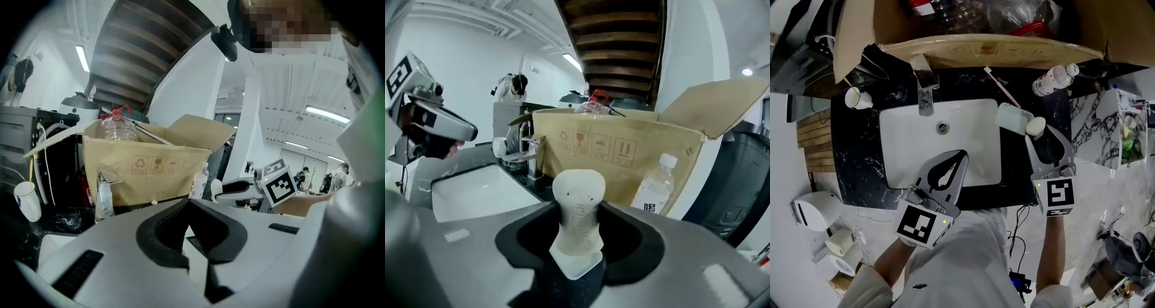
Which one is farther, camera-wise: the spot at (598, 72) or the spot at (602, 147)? spot at (598, 72)
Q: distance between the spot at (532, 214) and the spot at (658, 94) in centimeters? 241.0
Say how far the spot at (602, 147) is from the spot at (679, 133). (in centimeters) 17.5
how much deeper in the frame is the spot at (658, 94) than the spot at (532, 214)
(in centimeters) 148.2
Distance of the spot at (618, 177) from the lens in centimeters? 27.5
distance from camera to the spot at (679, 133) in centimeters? 16.5
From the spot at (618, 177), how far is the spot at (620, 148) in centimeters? 8.1
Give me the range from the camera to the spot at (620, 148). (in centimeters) 24.4
